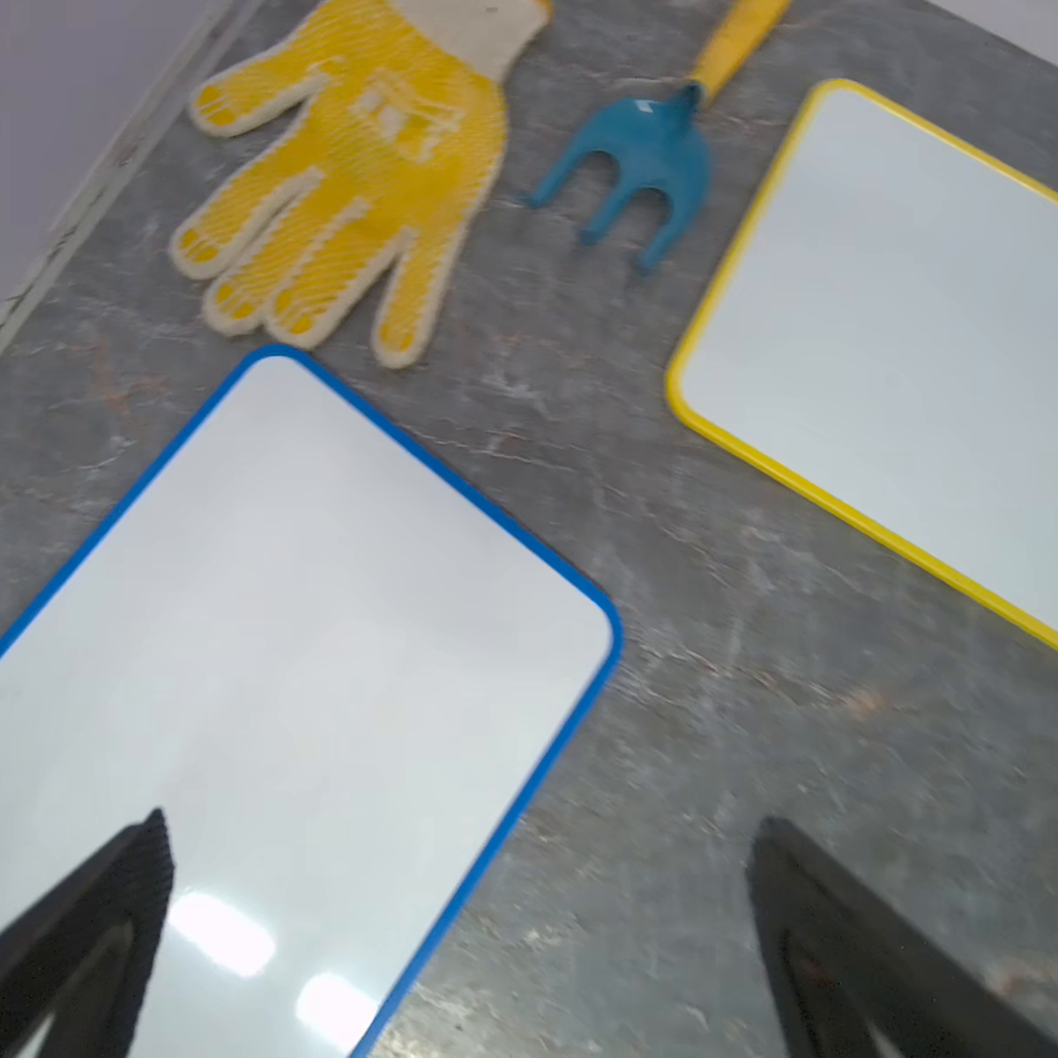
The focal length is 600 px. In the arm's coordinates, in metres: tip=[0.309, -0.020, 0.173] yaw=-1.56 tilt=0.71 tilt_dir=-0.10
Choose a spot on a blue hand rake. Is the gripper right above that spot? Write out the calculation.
Blue hand rake: at (643, 176)
Going straight down, the gripper lands at: (407, 742)
Error right in the image ≈ 0.115 m
Error up in the image ≈ 0.254 m
Image right, in the arm's axes = (cos(yaw), sin(yaw)) = (cos(-1.56), sin(-1.56)) = (0.011, -1.000)
Image up, in the arm's axes = (-sin(yaw), cos(yaw)) = (1.000, 0.011)
Move = error right × image right + error up × image up = 0.115 × (0.011, -1.000) + 0.254 × (1.000, 0.011) = (0.255, -0.112) m
New position = tip + move = (0.309, -0.020) + (0.255, -0.112) = (0.564, -0.132) m
Length of the move = √(0.255² + (-0.112)²) = 0.279 m
Lined up (within 0.02 m)? 0.279 ≥ 0.02, so no
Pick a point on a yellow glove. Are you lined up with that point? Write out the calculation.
Yellow glove: at (356, 176)
Going straight down, the gripper lands at: (407, 742)
Error right in the image ≈ -0.028 m
Error up in the image ≈ 0.251 m
Image right, in the arm's axes = (cos(yaw), sin(yaw)) = (cos(-1.56), sin(-1.56)) = (0.011, -1.000)
Image up, in the arm's axes = (-sin(yaw), cos(yaw)) = (1.000, 0.011)
Move = error right × image right + error up × image up = -0.028 × (0.011, -1.000) + 0.251 × (1.000, 0.011) = (0.251, 0.031) m
New position = tip + move = (0.309, -0.020) + (0.251, 0.031) = (0.560, 0.011) m
Length of the move = √(0.251² + 0.031²) = 0.253 m
Lined up (within 0.02 m)? 0.253 ≥ 0.02, so no
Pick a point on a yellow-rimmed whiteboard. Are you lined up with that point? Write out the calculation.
Yellow-rimmed whiteboard: at (979, 396)
Going straight down, the gripper lands at: (407, 742)
Error right in the image ≈ 0.278 m
Error up in the image ≈ 0.149 m
Image right, in the arm's axes = (cos(yaw), sin(yaw)) = (cos(-1.56), sin(-1.56)) = (0.011, -1.000)
Image up, in the arm's axes = (-sin(yaw), cos(yaw)) = (1.000, 0.011)
Move = error right × image right + error up × image up = 0.278 × (0.011, -1.000) + 0.149 × (1.000, 0.011) = (0.152, -0.276) m
New position = tip + move = (0.309, -0.020) + (0.152, -0.276) = (0.461, -0.296) m
Length of the move = √(0.152² + (-0.276)²) = 0.315 m
Lined up (within 0.02 m)? 0.315 ≥ 0.02, so no
